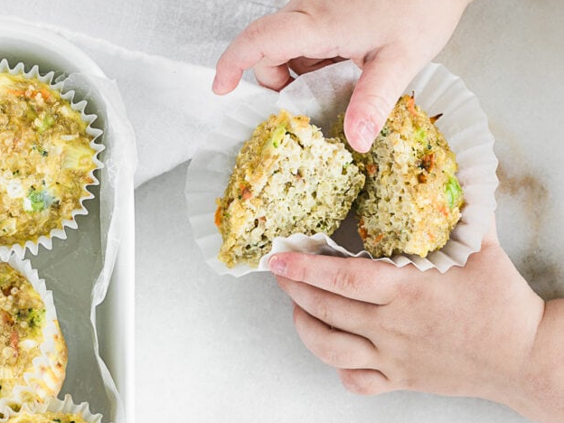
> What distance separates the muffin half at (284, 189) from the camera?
around 44.9 centimetres
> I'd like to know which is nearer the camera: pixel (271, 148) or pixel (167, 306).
pixel (271, 148)
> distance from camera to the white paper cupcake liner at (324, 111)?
around 48.0 centimetres
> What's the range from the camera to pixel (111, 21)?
around 51.1 centimetres
